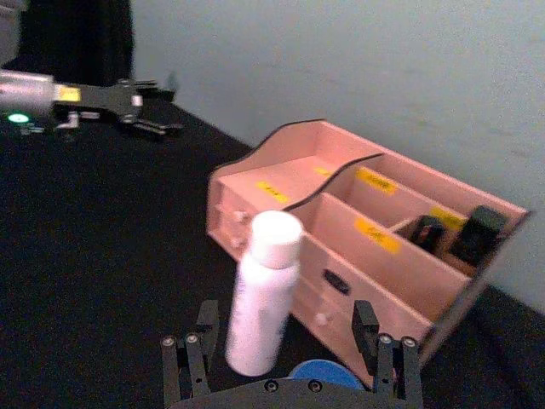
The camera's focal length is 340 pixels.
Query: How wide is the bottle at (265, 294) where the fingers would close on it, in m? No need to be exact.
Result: 0.04 m
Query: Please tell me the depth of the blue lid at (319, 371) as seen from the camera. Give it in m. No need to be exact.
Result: 0.24 m
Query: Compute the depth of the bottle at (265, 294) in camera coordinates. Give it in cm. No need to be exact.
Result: 23 cm
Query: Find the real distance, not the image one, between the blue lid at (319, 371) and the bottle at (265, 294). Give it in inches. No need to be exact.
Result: 3 in
